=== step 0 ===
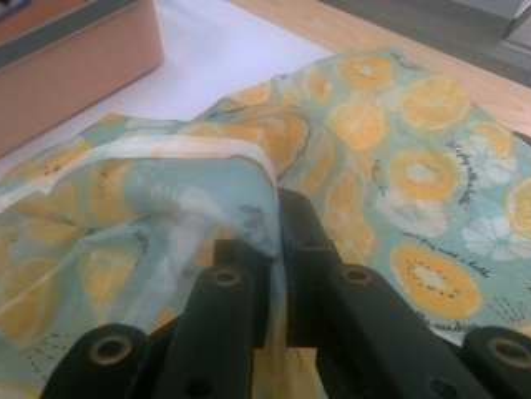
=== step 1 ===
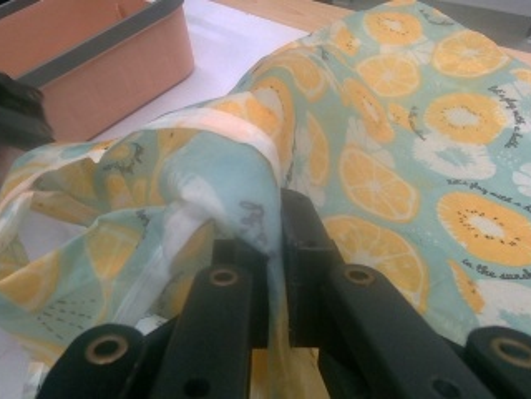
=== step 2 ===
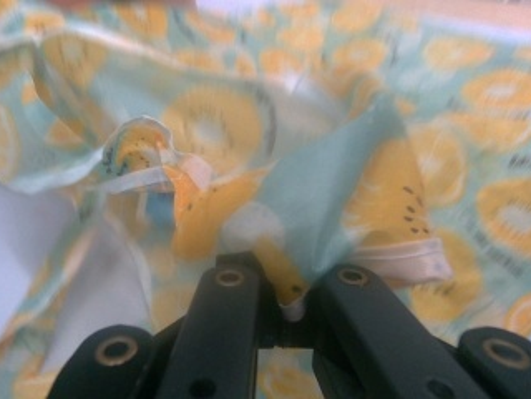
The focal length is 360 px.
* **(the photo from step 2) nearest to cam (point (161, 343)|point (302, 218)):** point (161, 343)
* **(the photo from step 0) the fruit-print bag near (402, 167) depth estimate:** 25.9 centimetres
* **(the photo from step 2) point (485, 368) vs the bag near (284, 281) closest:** point (485, 368)
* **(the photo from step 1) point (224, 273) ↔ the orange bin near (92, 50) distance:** 30.0 centimetres
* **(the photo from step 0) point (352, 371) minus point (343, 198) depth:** -17.3 centimetres
